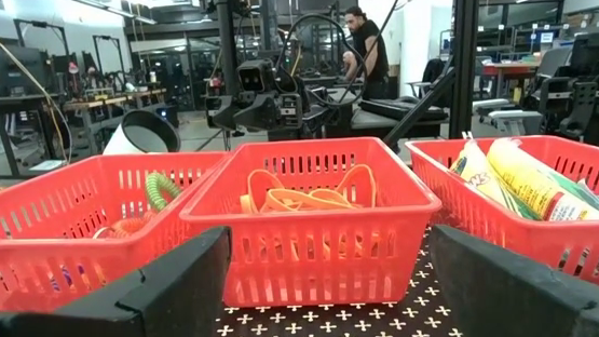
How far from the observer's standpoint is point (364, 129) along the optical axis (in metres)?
1.144

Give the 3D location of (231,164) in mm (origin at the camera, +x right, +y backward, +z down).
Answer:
(-46, -237, -2)

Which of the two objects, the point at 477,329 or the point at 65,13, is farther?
the point at 65,13

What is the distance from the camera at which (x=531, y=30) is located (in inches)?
202.27

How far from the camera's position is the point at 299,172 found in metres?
0.285

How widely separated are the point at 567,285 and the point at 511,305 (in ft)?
0.036

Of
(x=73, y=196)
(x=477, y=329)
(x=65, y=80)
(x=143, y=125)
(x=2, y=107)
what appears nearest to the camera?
(x=477, y=329)

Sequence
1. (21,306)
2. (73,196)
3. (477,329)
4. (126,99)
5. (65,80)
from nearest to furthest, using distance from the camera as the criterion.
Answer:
(477,329), (21,306), (73,196), (65,80), (126,99)

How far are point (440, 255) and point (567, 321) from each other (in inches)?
1.63

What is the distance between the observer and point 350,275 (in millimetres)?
164

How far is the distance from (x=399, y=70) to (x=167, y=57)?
367.5 cm

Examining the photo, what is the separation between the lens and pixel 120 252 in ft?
0.428

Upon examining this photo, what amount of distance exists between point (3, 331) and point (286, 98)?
577 millimetres

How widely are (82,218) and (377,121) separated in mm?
1015

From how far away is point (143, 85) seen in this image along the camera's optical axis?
18.152ft

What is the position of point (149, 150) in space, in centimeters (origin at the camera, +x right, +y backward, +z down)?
(-29.2, -67.8, -3.4)

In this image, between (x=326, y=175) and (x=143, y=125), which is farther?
(x=143, y=125)

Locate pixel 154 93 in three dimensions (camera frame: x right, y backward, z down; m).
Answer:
(-2.320, -5.601, -1.202)

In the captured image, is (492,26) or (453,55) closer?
(453,55)

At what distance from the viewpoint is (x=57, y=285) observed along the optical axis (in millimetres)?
140

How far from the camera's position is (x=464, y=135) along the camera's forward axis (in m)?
0.723

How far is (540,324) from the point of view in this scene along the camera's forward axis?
0.064 metres

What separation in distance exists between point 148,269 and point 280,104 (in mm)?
535
